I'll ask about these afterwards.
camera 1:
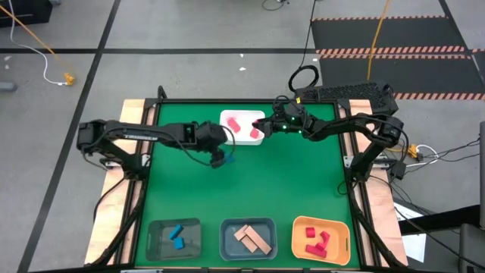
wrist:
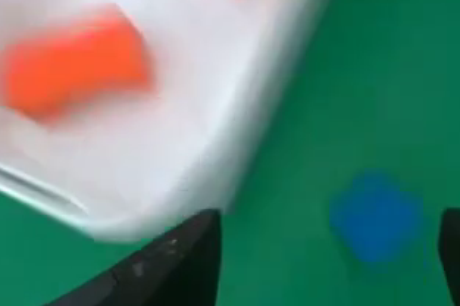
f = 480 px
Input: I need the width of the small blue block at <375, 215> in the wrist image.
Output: 3.7 centimeters
